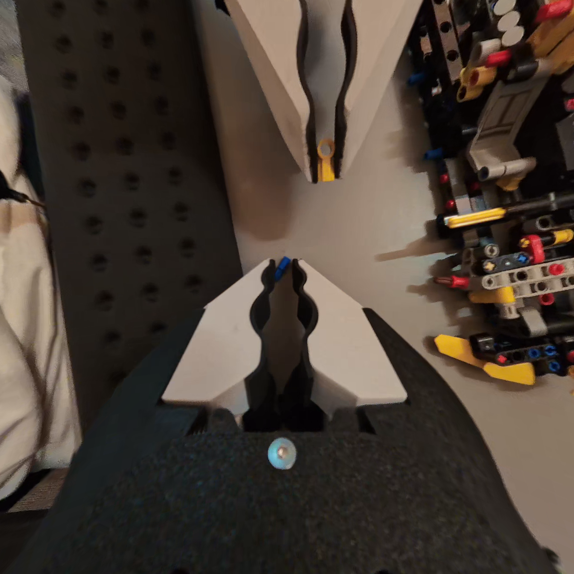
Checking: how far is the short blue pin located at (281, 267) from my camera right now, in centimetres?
Approximately 15.2 cm.
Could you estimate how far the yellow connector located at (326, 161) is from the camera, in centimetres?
Approximately 10.0 cm.
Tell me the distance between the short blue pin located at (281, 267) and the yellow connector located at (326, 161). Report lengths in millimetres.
Approximately 68 mm.
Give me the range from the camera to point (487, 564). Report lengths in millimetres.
Approximately 37 mm.
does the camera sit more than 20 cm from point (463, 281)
No.
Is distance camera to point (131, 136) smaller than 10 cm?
No.
